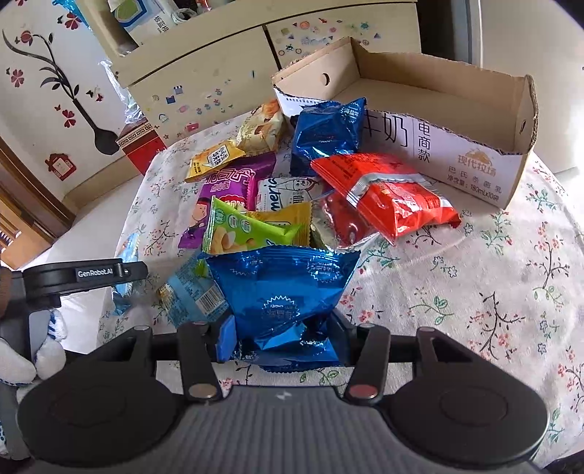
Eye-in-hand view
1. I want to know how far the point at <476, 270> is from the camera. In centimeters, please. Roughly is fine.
18 centimeters.
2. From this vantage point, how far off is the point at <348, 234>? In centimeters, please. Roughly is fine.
20 centimeters.
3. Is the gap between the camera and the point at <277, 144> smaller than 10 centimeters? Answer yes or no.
No.
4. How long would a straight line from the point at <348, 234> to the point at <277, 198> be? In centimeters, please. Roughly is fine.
8 centimeters.
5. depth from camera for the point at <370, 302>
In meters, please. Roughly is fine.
0.19 meters.
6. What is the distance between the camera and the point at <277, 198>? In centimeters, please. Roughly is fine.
25 centimeters.
